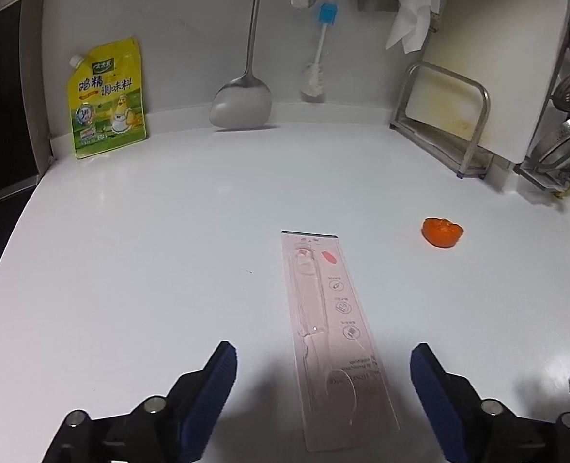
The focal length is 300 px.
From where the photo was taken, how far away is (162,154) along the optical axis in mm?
399

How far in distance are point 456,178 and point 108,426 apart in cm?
53.0

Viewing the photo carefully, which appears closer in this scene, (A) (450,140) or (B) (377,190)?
(B) (377,190)

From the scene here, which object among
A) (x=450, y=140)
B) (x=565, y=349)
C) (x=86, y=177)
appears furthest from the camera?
(x=450, y=140)

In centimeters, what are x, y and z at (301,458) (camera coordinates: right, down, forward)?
(0.5, 12.2, 12.7)

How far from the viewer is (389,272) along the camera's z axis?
24.7 centimetres

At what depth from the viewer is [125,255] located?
23.9 cm

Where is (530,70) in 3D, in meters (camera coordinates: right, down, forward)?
(0.355, -0.268, 0.288)

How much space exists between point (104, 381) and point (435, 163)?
54.8 cm

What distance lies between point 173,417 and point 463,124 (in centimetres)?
54.0

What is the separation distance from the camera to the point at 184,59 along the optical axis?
0.403 m

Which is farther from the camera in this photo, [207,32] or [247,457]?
[207,32]

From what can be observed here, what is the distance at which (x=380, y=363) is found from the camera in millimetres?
178

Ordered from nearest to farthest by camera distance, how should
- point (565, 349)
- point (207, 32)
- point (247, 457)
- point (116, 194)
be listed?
point (247, 457) → point (565, 349) → point (116, 194) → point (207, 32)

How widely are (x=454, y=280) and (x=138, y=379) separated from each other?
27.8 cm

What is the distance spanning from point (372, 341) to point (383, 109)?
535 millimetres

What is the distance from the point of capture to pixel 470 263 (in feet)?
0.888

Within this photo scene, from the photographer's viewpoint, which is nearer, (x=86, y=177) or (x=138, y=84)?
(x=86, y=177)

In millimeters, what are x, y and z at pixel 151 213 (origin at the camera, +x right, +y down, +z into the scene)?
(-139, -21, 288)

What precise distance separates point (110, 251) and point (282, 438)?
214 millimetres

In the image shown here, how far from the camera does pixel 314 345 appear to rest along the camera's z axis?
0.188m

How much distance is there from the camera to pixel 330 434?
5.50 inches

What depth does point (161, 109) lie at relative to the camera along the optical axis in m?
0.441
